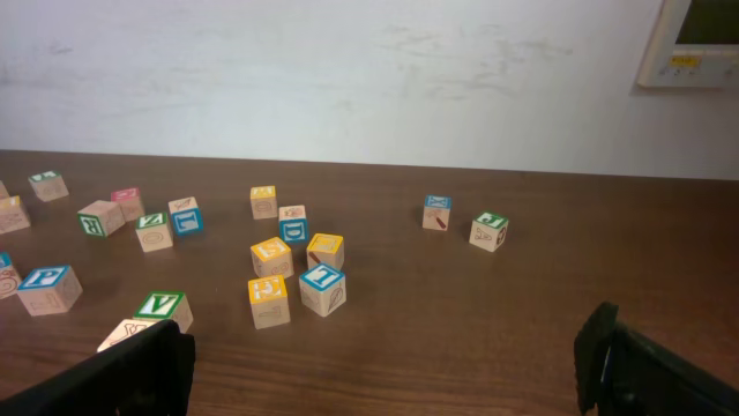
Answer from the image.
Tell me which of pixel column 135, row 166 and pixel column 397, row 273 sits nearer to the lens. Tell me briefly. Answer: Pixel column 397, row 273 is nearer the lens.
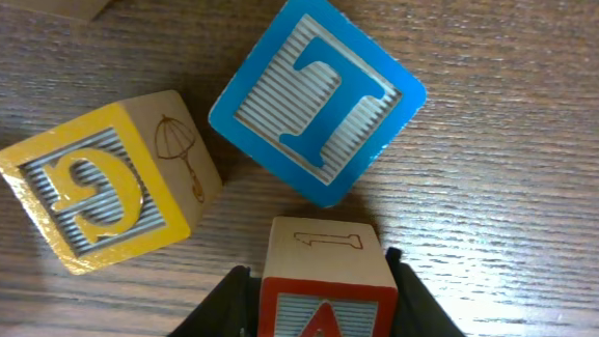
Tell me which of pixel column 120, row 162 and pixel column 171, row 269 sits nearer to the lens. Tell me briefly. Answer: Pixel column 120, row 162 is nearer the lens.
